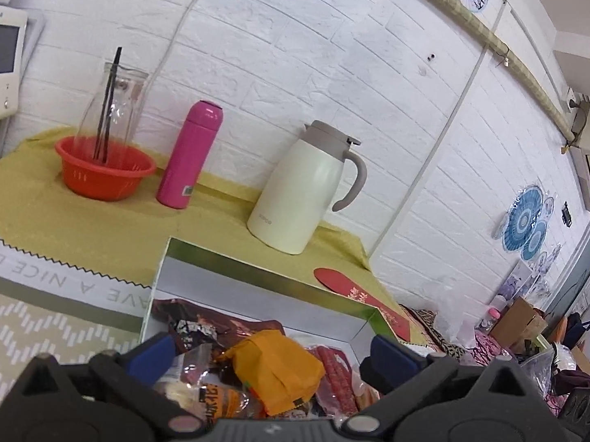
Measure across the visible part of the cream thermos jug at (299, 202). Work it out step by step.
Actual size ≈ 25.7 cm
Edges: (269, 245), (348, 136)
Size in pixels = √((348 − 269)² + (245 − 136)²) = 135 px
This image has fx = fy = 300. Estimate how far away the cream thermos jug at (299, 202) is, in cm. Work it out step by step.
Depth = focal length × actual size ÷ size in pixels = 300 × 25.7 ÷ 135 = 57.1 cm
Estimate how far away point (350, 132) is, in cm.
61.7
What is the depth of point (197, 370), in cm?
17.8
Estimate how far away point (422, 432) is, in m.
0.052
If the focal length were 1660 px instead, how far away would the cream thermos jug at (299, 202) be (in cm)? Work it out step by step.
Depth = focal length × actual size ÷ size in pixels = 1660 × 25.7 ÷ 135 = 316.0 cm
